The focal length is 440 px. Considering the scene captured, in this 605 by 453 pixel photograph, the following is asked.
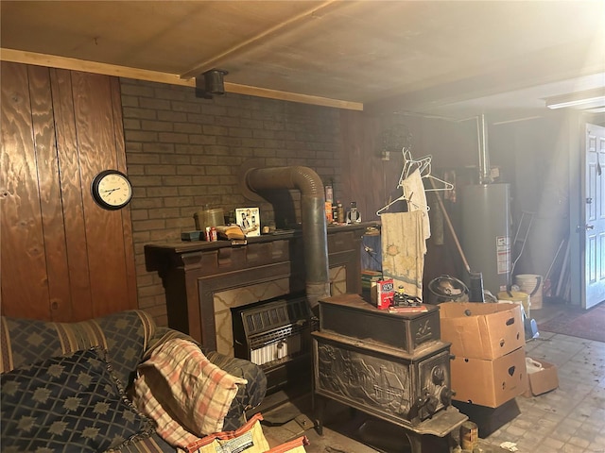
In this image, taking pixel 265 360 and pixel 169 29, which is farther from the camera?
pixel 265 360

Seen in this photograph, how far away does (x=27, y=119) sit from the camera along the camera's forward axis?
94.6 inches

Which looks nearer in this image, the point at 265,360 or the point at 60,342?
the point at 60,342

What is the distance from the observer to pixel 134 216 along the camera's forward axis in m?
2.77

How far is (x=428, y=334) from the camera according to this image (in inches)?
90.9

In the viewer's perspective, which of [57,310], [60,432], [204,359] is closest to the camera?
[60,432]

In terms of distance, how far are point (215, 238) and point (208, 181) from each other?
0.47 m

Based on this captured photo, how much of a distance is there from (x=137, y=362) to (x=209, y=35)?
178 centimetres

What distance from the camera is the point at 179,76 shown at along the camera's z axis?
2938 mm

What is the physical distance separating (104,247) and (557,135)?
5156mm

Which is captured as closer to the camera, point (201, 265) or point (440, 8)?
point (440, 8)

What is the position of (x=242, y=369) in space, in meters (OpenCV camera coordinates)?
(-0.30, 0.72, 2.20)

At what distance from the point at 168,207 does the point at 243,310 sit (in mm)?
859

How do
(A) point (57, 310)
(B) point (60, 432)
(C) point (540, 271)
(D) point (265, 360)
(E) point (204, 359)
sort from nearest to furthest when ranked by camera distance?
(B) point (60, 432) < (E) point (204, 359) < (A) point (57, 310) < (D) point (265, 360) < (C) point (540, 271)

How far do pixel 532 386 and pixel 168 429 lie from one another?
7.84 ft

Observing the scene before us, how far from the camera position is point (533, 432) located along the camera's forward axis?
260cm

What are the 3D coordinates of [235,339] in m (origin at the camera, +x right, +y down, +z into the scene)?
(-0.46, 0.77, 3.03)

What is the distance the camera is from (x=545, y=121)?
17.7 feet

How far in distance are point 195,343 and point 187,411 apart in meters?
0.48

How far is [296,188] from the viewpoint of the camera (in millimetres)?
3012

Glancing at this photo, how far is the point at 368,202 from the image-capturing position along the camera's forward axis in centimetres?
425

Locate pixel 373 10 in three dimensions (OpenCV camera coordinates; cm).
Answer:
(33, -99, 203)

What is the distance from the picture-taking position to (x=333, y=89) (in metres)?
3.51
